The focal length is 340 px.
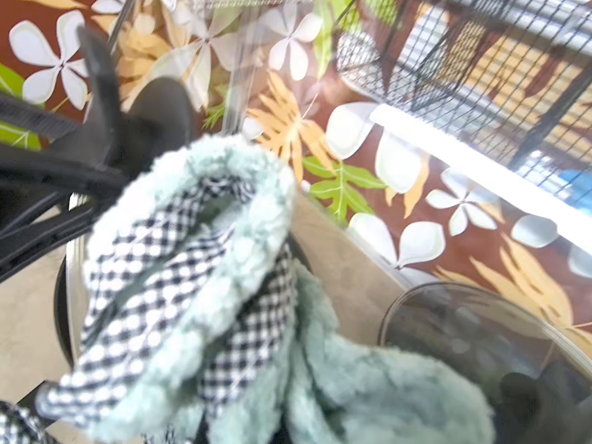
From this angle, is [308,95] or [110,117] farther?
[308,95]

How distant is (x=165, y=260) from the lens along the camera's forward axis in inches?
2.48

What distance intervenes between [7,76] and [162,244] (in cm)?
54.0

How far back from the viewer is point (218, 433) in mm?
59

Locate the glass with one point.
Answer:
(486, 163)

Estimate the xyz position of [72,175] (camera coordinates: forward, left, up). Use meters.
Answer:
(0.101, 0.075, 0.014)

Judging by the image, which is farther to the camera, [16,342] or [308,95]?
[308,95]

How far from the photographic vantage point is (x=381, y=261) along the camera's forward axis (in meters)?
0.671

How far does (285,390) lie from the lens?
0.220ft

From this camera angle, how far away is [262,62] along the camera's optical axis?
70.7 centimetres

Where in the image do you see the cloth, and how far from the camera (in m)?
(200, 266), 0.061 m

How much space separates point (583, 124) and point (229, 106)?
0.604 m

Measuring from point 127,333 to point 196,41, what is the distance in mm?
665

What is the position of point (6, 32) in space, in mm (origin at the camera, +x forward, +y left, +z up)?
(369, 378, 232)

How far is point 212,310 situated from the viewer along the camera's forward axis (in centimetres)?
5.9

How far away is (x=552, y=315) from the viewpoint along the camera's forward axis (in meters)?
0.542

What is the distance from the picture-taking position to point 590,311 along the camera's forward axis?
1.671 ft

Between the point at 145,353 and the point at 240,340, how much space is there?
0.056 ft

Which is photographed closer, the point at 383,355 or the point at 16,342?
the point at 383,355
